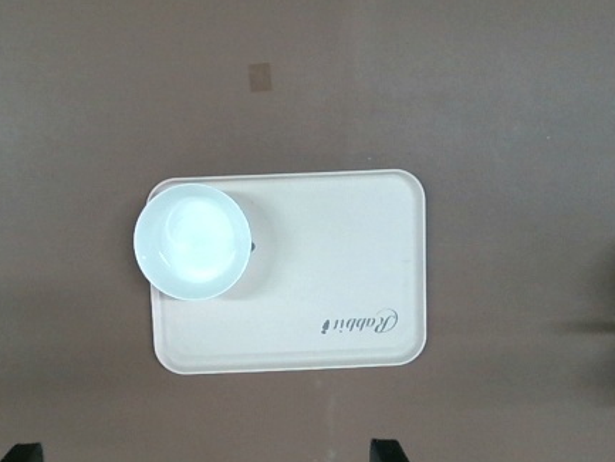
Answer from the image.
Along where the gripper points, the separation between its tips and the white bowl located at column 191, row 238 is 0.435 m.
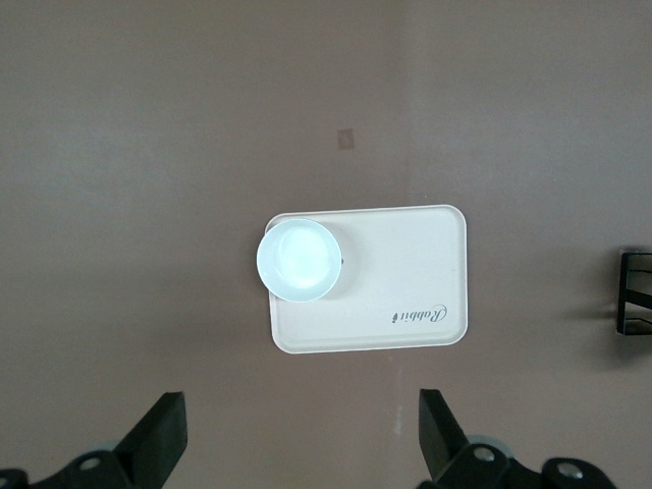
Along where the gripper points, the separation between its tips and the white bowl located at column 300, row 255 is 0.430 m.
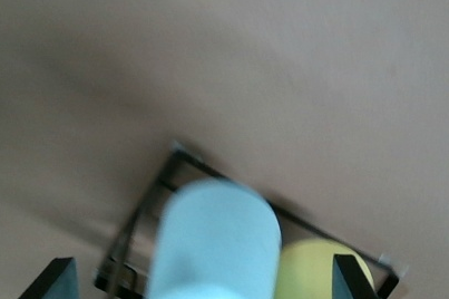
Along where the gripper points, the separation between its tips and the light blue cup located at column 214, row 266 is 0.047 m.
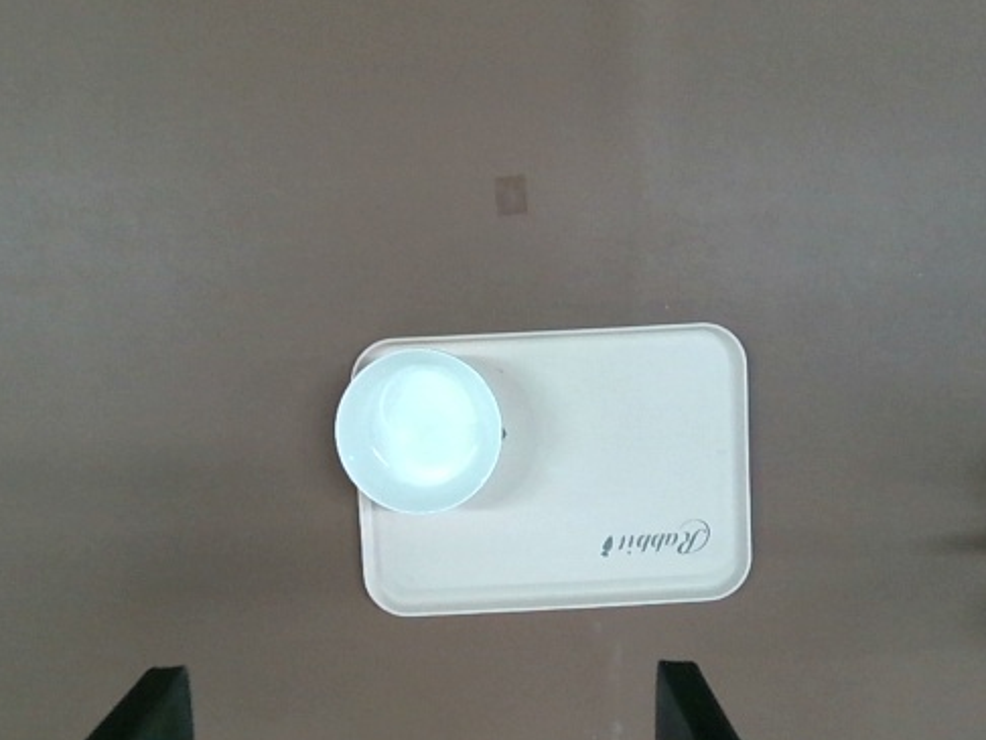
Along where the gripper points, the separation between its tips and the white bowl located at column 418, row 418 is 0.436 m.
